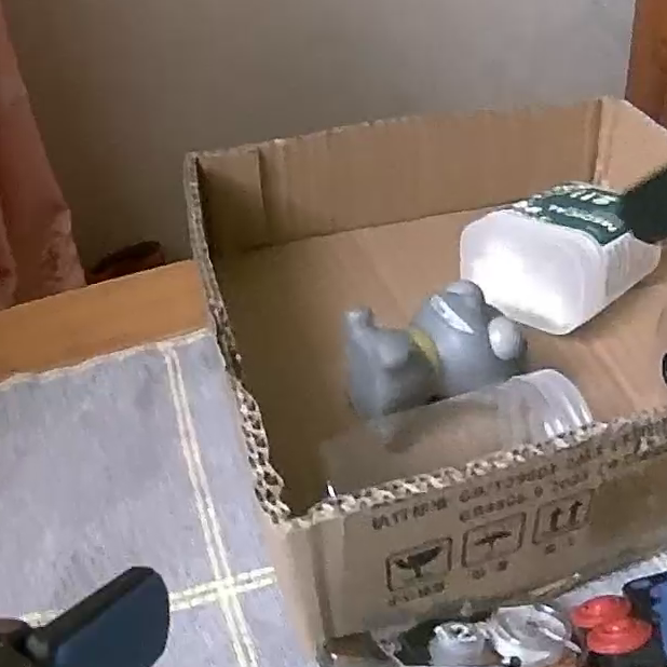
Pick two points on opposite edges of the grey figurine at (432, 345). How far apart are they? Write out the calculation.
Real size ≈ 6.5 cm
Edge pixels: (347, 369), (515, 322)
Apparent size = sqrt((515 - 347)^2 + (369 - 322)^2) = 174 px
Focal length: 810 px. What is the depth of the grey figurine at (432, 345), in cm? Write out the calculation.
Distance = focal length * real size / apparent size = 810 * 6.5 / 174 = 30.3 cm
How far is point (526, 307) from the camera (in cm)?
35.3
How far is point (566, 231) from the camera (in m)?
0.338
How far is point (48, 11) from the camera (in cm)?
74.7
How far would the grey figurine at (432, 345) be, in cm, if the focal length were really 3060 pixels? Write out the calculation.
Distance = focal length * real size / apparent size = 3060 * 6.5 / 174 = 114.3 cm
